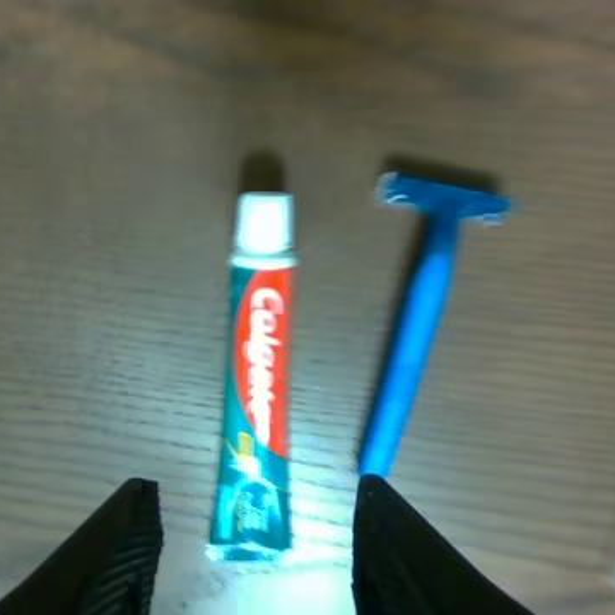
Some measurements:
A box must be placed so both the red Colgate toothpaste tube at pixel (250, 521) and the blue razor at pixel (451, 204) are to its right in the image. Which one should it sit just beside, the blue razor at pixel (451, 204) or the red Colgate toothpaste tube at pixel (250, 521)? The red Colgate toothpaste tube
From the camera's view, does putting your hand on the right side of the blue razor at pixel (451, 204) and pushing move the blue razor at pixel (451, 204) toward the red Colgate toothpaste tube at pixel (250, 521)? Yes
